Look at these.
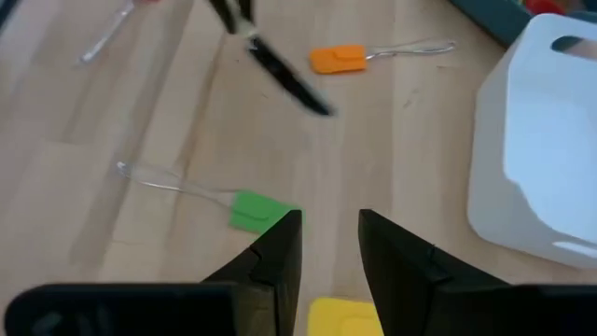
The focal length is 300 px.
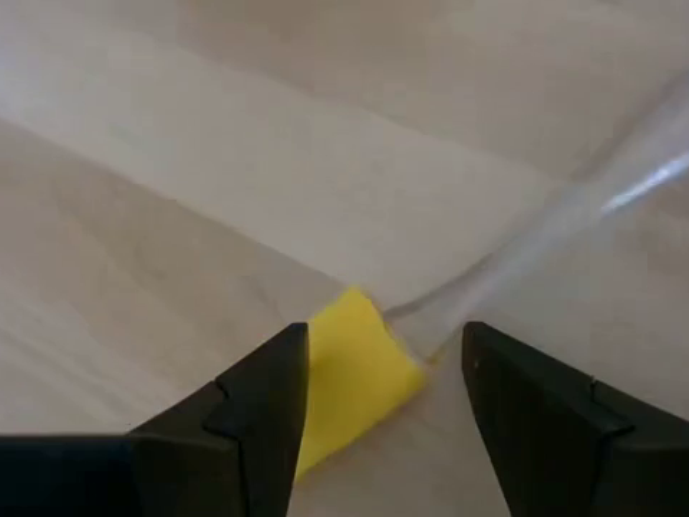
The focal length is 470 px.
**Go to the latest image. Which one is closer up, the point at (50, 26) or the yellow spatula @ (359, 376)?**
The yellow spatula @ (359, 376).

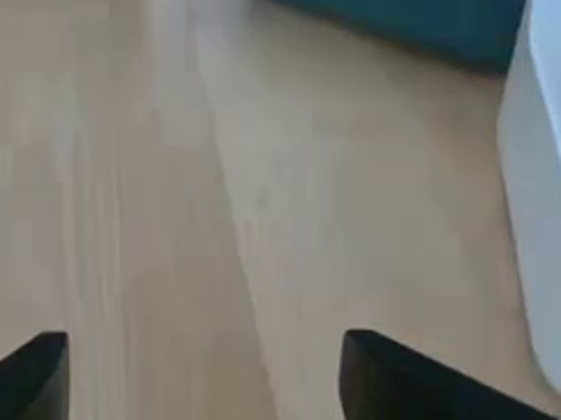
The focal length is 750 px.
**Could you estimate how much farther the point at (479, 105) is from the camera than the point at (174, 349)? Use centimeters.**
Approx. 13.7 centimeters.

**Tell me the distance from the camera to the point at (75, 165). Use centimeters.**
Approx. 32.8 centimeters.

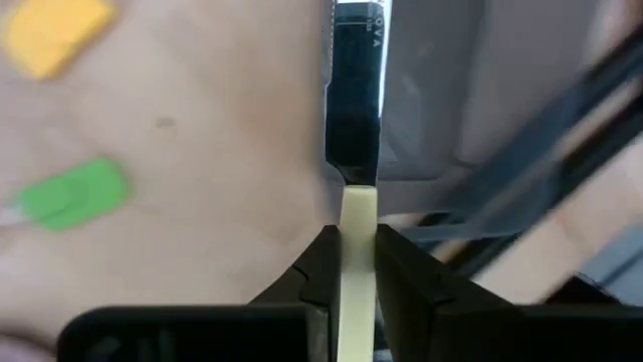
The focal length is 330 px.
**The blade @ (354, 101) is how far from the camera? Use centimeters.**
Approx. 10.1 centimeters.

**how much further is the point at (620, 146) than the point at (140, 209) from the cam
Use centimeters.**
Approx. 7.1 centimeters.

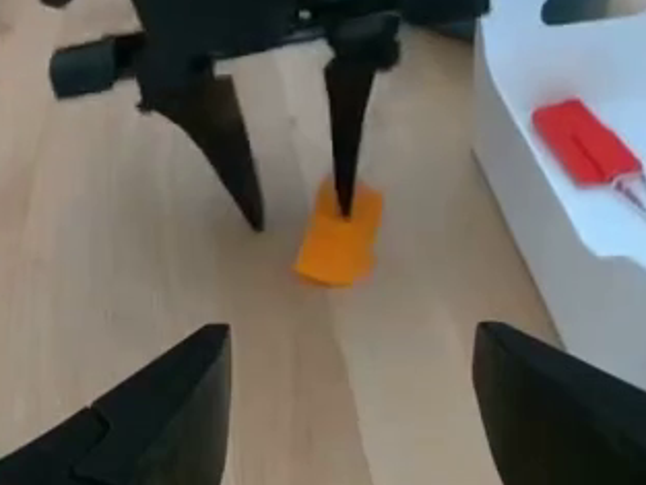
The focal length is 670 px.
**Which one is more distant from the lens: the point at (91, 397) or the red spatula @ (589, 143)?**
The red spatula @ (589, 143).

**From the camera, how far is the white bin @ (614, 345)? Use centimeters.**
Approx. 22.2 centimeters.

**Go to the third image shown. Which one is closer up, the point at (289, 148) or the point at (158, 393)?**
The point at (158, 393).

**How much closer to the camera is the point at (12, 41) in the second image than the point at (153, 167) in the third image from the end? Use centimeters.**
15.1 centimeters.

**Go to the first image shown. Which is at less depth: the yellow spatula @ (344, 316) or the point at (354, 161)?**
The yellow spatula @ (344, 316).

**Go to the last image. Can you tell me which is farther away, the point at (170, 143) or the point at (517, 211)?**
The point at (170, 143).

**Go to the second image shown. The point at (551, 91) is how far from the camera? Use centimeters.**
Approx. 11.7 centimeters.

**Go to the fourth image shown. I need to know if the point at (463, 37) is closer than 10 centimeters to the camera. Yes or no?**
No.

